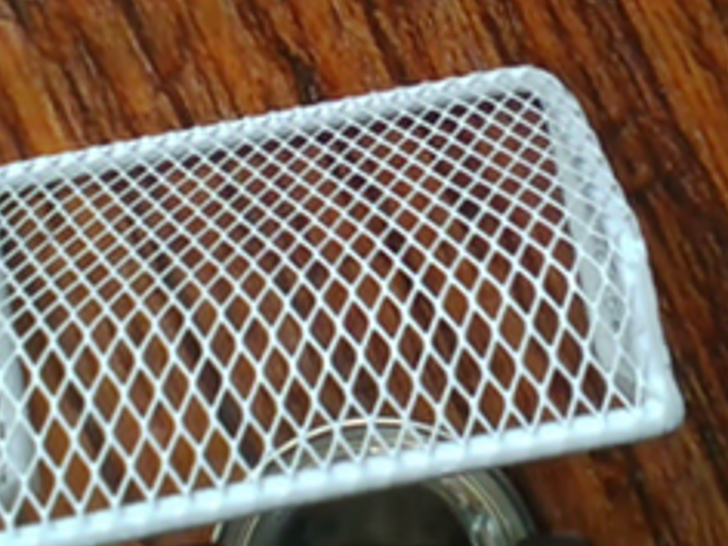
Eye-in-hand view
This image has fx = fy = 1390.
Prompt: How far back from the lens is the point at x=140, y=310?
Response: 10.7 inches

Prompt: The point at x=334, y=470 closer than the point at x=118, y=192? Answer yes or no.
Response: yes

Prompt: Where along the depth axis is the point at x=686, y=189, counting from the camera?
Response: 10.8 inches

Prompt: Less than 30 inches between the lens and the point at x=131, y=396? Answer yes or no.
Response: yes

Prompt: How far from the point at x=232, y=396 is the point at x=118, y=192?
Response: 1.8 inches

